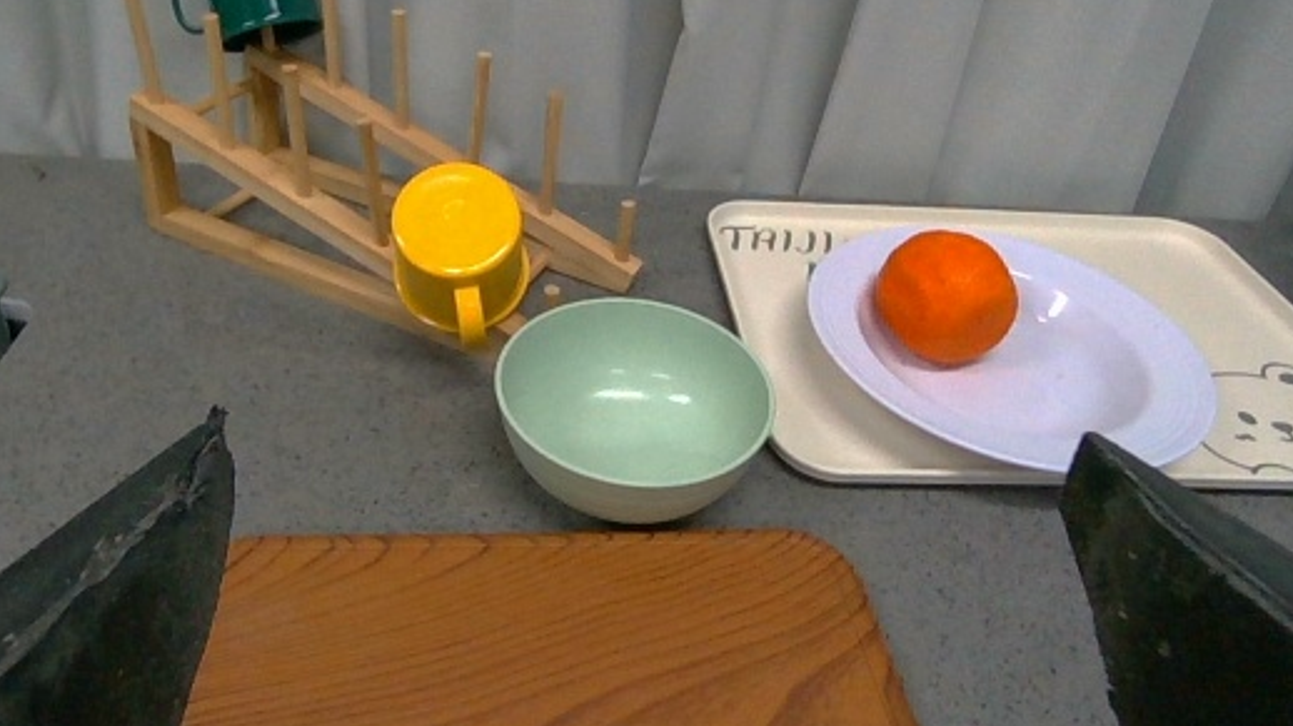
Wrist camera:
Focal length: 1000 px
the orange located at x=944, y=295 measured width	8 centimeters.
